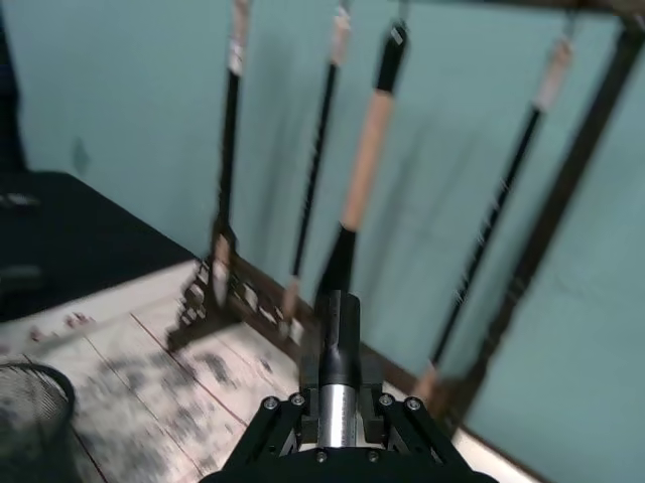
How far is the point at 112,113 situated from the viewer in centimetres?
57.5

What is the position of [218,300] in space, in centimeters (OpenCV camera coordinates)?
(-9.8, 5.7, 38.3)

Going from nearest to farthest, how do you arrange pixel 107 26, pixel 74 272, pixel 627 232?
pixel 627 232 → pixel 74 272 → pixel 107 26

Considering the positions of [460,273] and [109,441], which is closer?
[109,441]

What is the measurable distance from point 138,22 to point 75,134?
26.2 cm

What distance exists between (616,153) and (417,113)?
0.141 meters

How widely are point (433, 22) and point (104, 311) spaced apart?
15.96 inches

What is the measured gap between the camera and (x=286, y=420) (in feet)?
0.438

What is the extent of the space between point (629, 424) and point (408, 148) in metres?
0.273

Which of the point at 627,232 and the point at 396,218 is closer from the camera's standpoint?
the point at 627,232

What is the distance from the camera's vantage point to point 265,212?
45.3cm

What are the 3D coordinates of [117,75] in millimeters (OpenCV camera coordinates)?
(-280, -230, 543)

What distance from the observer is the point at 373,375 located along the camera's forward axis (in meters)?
0.154

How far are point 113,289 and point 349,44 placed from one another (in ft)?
1.158

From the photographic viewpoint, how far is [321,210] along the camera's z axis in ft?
1.327

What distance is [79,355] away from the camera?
1.158ft

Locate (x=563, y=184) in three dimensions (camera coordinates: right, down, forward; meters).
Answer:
(0.114, -0.027, 0.185)

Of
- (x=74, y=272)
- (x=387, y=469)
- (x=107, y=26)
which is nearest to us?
(x=387, y=469)

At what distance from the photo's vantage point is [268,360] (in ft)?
1.264

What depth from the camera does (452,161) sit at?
32.0 cm

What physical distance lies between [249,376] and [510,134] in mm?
298

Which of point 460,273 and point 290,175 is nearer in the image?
point 460,273

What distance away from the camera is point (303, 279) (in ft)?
1.452
